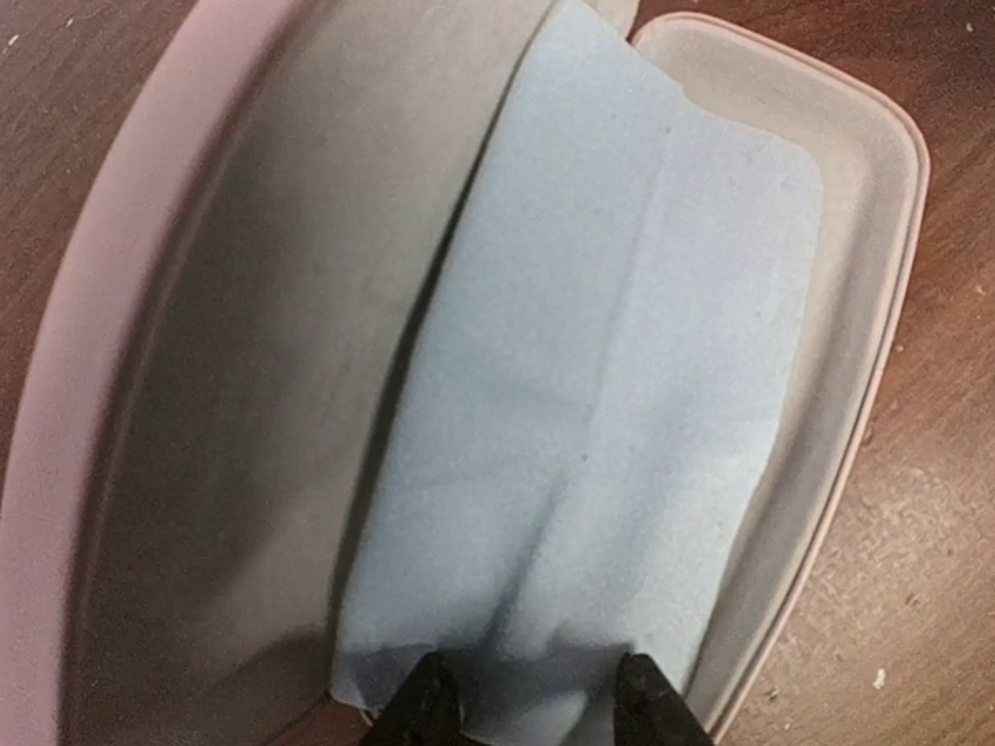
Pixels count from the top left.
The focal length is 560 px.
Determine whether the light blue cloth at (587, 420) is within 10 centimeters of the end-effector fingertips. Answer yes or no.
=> yes
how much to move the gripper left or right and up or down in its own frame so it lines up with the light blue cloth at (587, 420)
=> right: 0.8 centimeters, up: 4.3 centimeters
